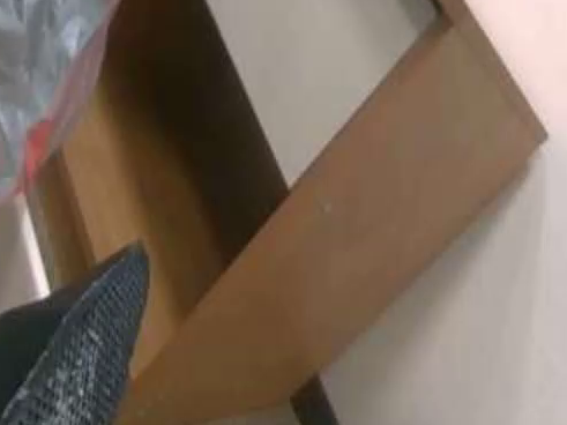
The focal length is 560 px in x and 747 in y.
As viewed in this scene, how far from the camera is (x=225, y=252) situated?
747 mm

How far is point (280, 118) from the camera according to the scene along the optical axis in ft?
1.48

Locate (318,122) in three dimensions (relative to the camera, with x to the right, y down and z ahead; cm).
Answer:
(2.6, -5.1, 43.0)

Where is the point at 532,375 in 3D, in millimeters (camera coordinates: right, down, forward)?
(297, 146, 641)

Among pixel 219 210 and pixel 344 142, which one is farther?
pixel 219 210

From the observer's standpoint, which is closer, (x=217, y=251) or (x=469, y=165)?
(x=469, y=165)

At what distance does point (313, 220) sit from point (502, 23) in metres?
0.37

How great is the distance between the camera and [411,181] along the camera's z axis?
1.695 ft

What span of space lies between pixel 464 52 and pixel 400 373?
42.3 centimetres

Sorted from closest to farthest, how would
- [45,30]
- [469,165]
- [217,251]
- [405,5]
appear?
[45,30] → [405,5] → [469,165] → [217,251]

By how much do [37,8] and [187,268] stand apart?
400mm

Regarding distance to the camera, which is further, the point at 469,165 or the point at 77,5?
the point at 469,165

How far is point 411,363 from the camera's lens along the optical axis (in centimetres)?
73.4

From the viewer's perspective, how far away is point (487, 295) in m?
0.68

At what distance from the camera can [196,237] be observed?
28.37 inches

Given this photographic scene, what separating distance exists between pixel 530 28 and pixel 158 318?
0.50m

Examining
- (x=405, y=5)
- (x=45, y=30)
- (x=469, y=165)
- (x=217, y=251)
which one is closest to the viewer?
(x=45, y=30)

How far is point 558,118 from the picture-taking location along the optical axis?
25.01 inches

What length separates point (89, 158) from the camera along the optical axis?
65.0 centimetres

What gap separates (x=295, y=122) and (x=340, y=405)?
17.64 inches

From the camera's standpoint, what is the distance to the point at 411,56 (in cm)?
39.0

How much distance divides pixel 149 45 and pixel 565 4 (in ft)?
1.78

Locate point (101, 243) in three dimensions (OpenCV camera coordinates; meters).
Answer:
(-0.189, 0.024, 0.599)
